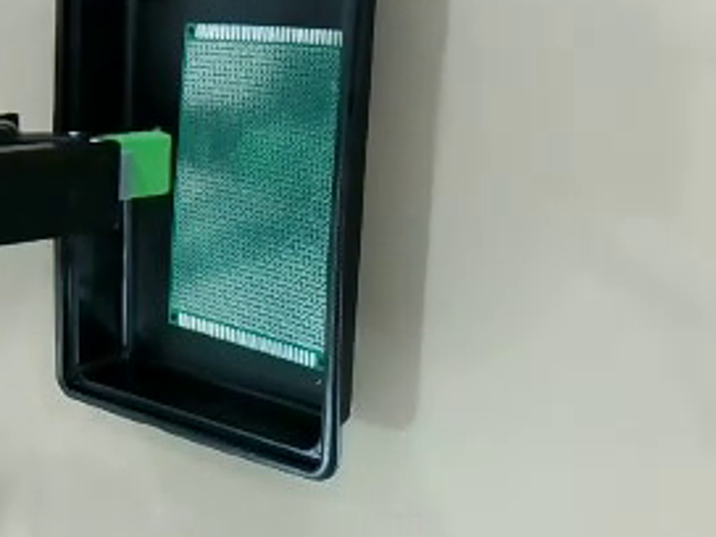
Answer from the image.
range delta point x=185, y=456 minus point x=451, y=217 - 8.1 cm
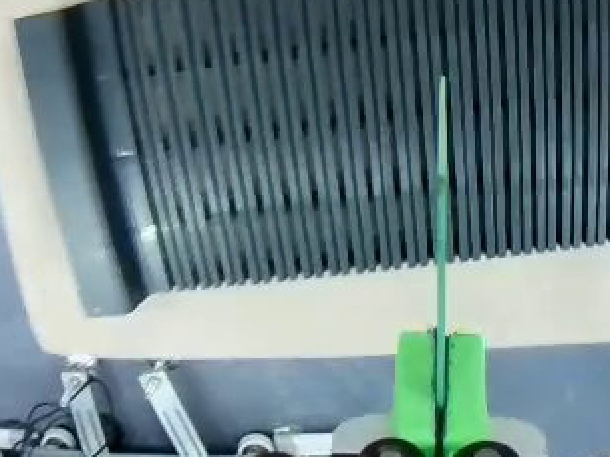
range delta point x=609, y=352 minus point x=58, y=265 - 106.8 cm
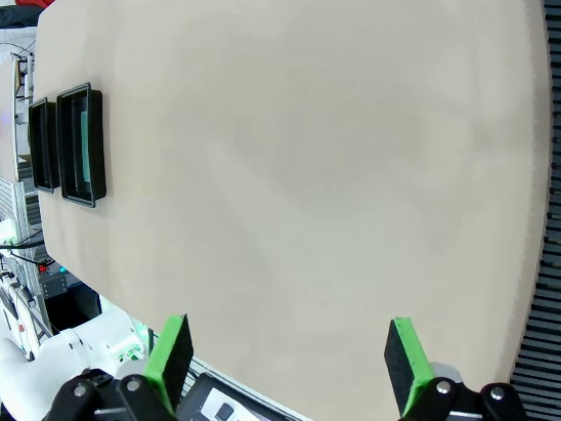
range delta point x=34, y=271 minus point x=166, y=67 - 114.0 cm
